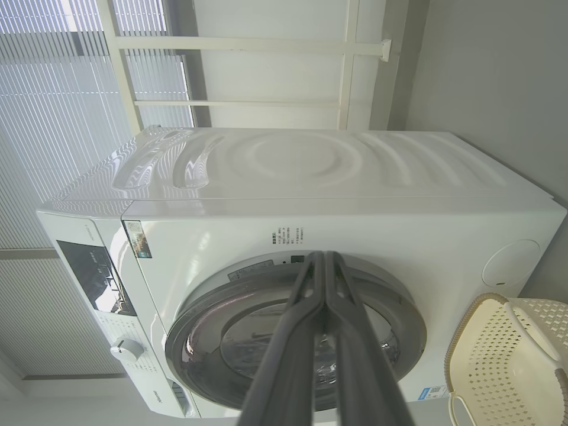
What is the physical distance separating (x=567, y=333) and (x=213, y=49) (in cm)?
139.1

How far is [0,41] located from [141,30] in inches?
22.64

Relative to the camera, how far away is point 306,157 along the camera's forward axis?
24.58 inches

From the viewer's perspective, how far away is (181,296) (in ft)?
1.636

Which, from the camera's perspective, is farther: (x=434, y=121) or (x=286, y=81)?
(x=286, y=81)

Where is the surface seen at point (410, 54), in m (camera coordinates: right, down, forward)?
(0.449, -0.565, 1.030)

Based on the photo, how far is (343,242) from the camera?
0.445 metres

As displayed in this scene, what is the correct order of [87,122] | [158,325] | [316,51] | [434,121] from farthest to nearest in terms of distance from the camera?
[87,122] → [316,51] → [434,121] → [158,325]

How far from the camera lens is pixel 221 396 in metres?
0.591

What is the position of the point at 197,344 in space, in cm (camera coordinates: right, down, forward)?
(-15.3, 23.1, 50.9)

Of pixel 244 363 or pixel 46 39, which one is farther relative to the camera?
pixel 46 39

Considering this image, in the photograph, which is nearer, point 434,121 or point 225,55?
point 434,121

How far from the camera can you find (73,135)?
1408 mm

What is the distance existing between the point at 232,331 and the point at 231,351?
0.240 ft

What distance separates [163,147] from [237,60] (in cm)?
75.7

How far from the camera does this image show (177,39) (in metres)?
1.128

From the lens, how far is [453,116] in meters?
0.814

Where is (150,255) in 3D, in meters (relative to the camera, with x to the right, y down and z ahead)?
(-0.200, 0.065, 0.454)

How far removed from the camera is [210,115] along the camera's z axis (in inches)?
54.12

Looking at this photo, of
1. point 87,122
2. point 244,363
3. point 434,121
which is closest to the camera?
point 244,363

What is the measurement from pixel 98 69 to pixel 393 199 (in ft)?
4.480

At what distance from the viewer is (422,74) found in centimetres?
100.6

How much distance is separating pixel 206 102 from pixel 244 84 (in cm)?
17.7
